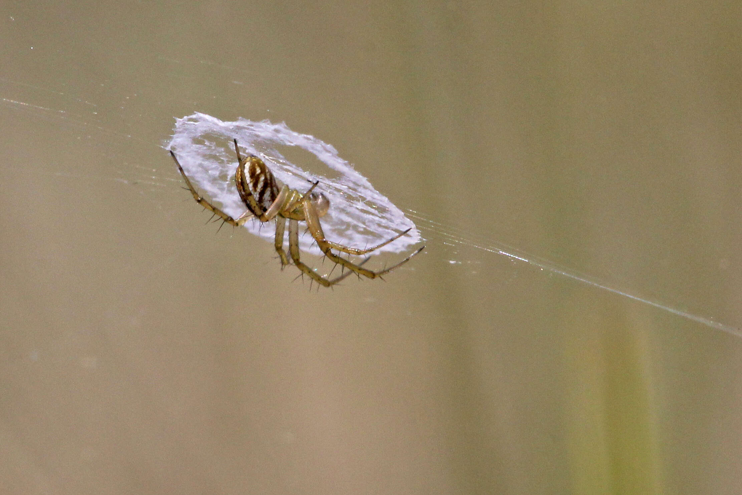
Checking: how far is the spider located at (x=294, y=211) from my camera right now?
a. 0.9 inches
b. 0.5 inches
c. 3.6 inches
d. 1.8 inches

d. 1.8 inches

Estimate how far from the lens pixel (x=419, y=21) is.
a. 2.1 inches
b. 1.0 inches

a. 2.1 inches

Give me the range from the camera to pixel (x=523, y=415).
a. 8.2 inches
b. 4.3 inches
c. 15.7 inches
d. 2.2 inches

d. 2.2 inches

